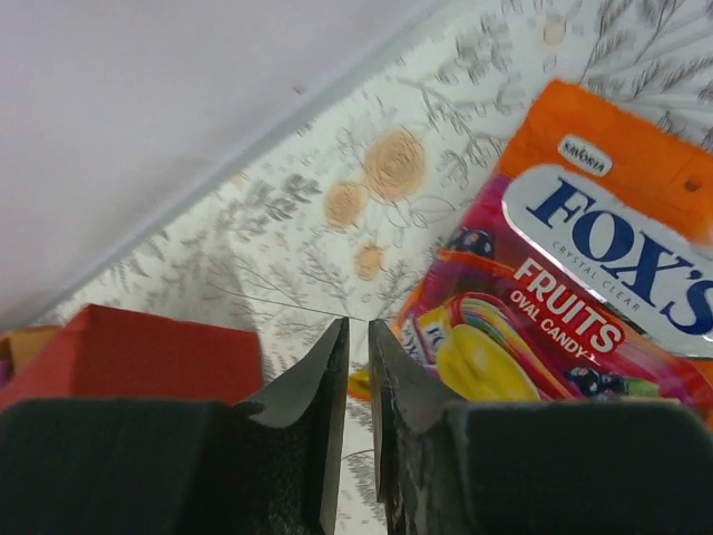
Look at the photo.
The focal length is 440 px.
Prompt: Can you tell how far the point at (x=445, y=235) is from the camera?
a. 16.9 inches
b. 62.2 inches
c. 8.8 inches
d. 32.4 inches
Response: c

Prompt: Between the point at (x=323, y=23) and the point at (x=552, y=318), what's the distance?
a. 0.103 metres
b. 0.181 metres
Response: b

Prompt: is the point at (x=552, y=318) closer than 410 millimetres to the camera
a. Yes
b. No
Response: a

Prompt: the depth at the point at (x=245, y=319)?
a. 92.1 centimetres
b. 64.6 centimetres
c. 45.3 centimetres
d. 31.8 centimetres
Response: d

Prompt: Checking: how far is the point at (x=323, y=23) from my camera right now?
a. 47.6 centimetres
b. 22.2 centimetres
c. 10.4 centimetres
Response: b

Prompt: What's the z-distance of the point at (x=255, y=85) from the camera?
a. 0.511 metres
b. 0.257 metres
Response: b

